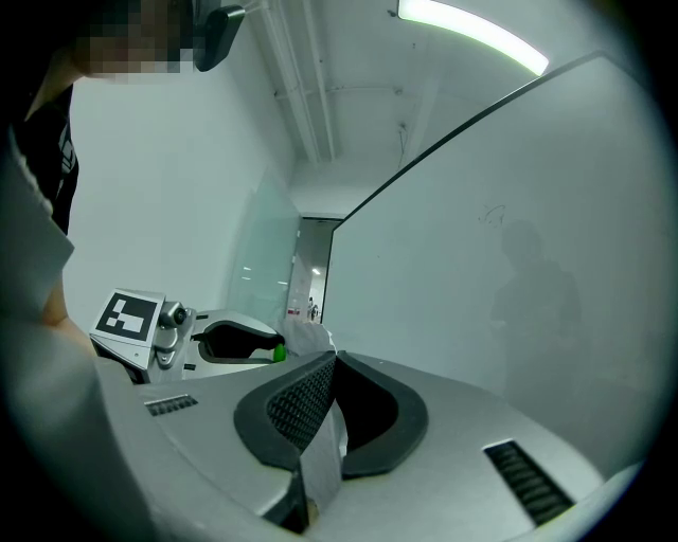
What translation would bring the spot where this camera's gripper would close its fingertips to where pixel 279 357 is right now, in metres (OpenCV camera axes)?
(-0.060, 0.045, 0.052)

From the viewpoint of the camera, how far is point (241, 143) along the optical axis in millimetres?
1059

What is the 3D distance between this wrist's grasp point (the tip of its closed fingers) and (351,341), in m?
0.448

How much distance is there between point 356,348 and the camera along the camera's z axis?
474 millimetres

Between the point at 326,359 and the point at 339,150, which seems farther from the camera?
the point at 339,150

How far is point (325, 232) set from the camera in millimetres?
2752

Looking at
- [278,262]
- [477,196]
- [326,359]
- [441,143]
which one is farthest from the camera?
[278,262]

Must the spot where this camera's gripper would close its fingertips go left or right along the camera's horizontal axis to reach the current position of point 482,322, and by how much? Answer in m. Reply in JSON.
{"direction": "right", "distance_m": 0.229}

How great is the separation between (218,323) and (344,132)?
2612 mm

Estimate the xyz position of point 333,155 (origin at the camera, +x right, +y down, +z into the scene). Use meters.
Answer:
(-0.093, -1.707, 2.090)

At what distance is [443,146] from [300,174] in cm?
229.8

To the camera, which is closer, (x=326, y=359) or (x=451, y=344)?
(x=326, y=359)

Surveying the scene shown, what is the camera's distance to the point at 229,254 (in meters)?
1.135

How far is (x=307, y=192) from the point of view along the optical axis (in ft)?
6.658

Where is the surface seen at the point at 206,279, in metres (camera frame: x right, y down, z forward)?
(-0.939, 0.075, 0.936)

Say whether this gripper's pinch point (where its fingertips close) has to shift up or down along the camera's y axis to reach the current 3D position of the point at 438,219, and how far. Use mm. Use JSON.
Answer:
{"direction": "up", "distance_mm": 160}

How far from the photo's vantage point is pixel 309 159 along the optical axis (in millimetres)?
2088

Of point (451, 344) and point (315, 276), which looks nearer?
point (451, 344)

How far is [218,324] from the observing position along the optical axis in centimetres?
15.8

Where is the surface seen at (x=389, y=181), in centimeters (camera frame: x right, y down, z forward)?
(16.7, -29.5, 48.5)

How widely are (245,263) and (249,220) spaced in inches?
13.54

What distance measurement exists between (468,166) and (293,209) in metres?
1.872

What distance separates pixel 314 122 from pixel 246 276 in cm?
211.7

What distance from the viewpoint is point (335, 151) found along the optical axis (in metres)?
2.144

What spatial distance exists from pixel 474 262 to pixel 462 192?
14.6cm

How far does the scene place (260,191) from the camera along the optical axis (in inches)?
48.55

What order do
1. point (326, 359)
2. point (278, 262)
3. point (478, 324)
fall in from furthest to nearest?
point (278, 262)
point (478, 324)
point (326, 359)
